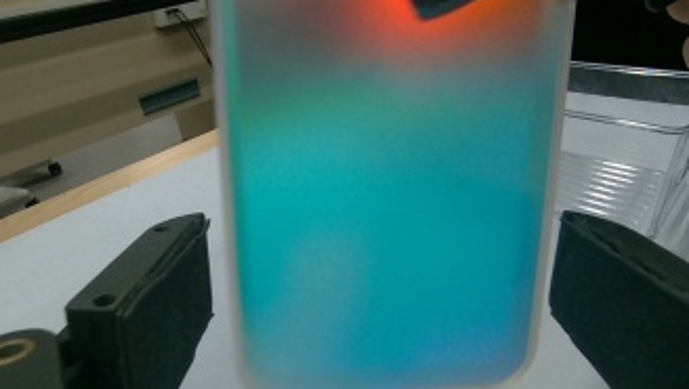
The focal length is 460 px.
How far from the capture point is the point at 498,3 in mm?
95

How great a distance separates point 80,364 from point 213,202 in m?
0.32

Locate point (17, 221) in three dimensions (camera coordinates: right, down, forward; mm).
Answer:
(-309, 26, 419)

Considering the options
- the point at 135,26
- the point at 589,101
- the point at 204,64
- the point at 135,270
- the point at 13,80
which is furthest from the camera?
the point at 204,64

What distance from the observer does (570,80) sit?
1.168ft

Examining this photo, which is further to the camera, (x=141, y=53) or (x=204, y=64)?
(x=204, y=64)

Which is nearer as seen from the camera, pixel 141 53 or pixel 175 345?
pixel 175 345

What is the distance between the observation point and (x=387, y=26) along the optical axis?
0.298 ft

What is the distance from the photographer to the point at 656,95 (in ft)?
1.06

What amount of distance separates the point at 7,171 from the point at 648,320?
59.72 inches

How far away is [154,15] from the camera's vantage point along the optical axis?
4.543ft

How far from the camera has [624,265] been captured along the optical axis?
77mm

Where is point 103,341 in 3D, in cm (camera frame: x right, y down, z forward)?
(-3.5, 2.2, 6.5)

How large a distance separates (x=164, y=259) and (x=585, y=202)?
1.013ft

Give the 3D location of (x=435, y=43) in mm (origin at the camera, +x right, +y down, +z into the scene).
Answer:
(18, -30, 92)

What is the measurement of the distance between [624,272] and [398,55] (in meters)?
0.06

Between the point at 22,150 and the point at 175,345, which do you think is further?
the point at 22,150

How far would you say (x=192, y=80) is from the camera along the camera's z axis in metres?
1.54

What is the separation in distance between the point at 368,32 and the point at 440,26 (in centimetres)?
1.4

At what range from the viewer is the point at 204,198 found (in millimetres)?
378

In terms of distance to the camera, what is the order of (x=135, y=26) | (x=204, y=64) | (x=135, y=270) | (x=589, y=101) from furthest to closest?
(x=204, y=64) > (x=135, y=26) > (x=589, y=101) > (x=135, y=270)

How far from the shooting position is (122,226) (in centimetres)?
35.3

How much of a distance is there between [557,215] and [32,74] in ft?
4.49
